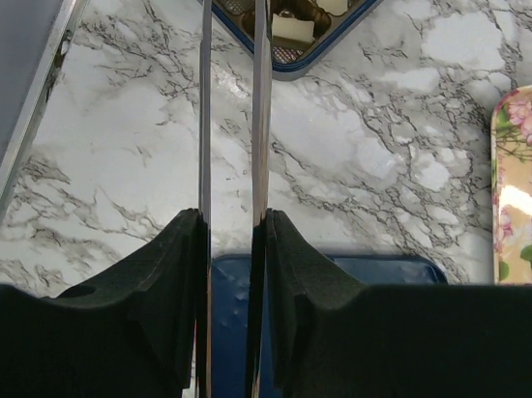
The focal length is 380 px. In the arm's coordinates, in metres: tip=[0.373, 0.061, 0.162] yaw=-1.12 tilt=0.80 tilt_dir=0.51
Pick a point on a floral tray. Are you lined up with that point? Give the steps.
Floral tray: at (523, 127)
Where the gripper would land, going straight down: (253, 181)
Gap right in the image ≈ 0.195 m
Gap up in the image ≈ 0.041 m
Image right, in the arm's axes = (cos(yaw), sin(yaw)) = (cos(-1.12), sin(-1.12)) = (0.436, -0.900)
Image up, in the arm's axes = (-sin(yaw), cos(yaw)) = (0.900, 0.436)
Move = gap right × image right + gap up × image up = 0.195 × (0.436, -0.900) + 0.041 × (0.900, 0.436) = (0.122, -0.158) m
New position = tip + move = (0.373, 0.061) + (0.122, -0.158) = (0.495, -0.097) m
Distance to move = √(0.122² + (-0.158)²) = 0.200 m
Lined up (within 0.02 m)? 0.200 ≥ 0.02, so no
